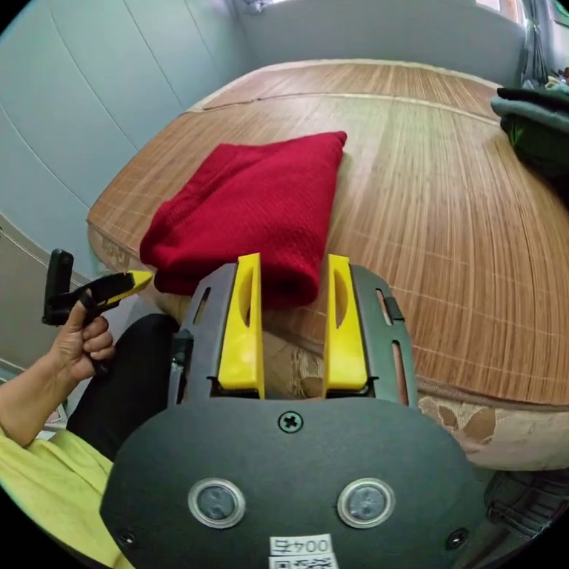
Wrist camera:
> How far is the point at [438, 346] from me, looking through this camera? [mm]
Estimated at 230 millimetres.
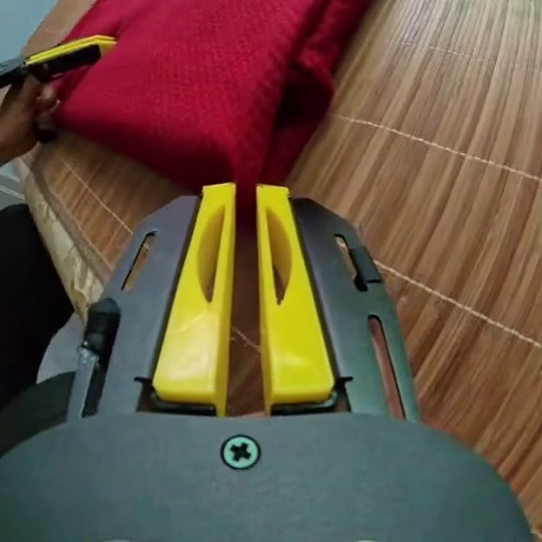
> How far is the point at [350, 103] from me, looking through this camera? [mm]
Estimated at 203 millimetres.
